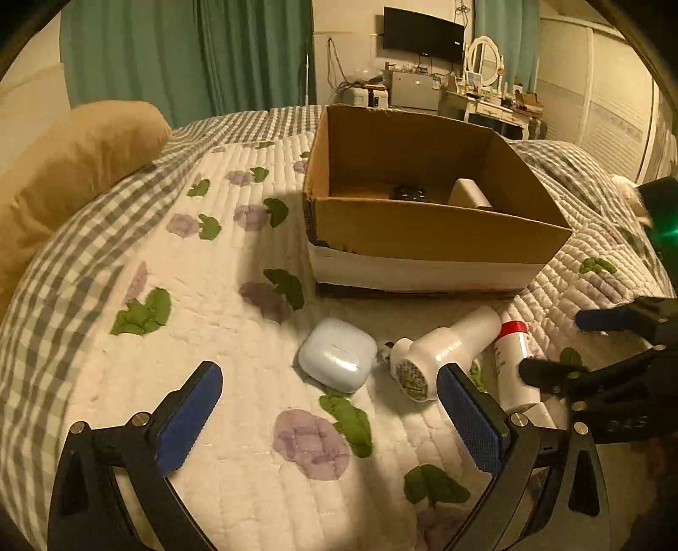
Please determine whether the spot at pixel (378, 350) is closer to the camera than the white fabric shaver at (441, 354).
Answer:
no
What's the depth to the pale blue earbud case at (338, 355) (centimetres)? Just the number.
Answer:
16.5
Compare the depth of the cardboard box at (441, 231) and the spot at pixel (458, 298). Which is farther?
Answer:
spot at pixel (458, 298)
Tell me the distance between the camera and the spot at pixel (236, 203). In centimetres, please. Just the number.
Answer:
28.2
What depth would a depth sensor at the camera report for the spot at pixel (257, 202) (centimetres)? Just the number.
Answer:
28.9
